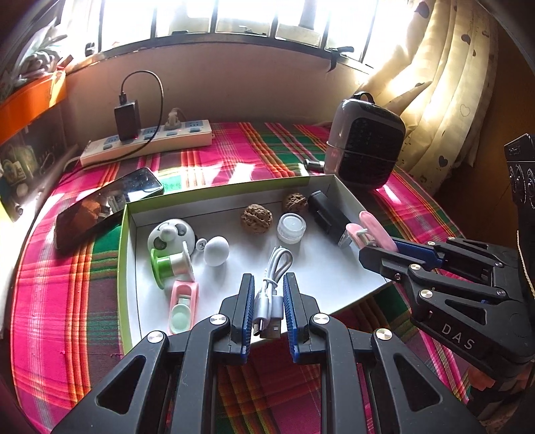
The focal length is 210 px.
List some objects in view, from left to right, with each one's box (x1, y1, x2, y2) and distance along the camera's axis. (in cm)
1. white power strip: [80, 120, 212, 167]; 30.4 cm
2. green shallow box: [117, 175, 388, 353]; 18.8 cm
3. white panda figurine: [147, 219, 195, 257]; 16.0 cm
4. brown walnut: [240, 204, 273, 234]; 18.6 cm
5. white USB cable: [253, 247, 293, 339]; 10.6 cm
6. small clear round container: [277, 213, 306, 244]; 19.6 cm
7. brown walnut: [282, 193, 308, 215]; 21.1 cm
8. black portable speaker: [324, 92, 406, 189]; 23.6 cm

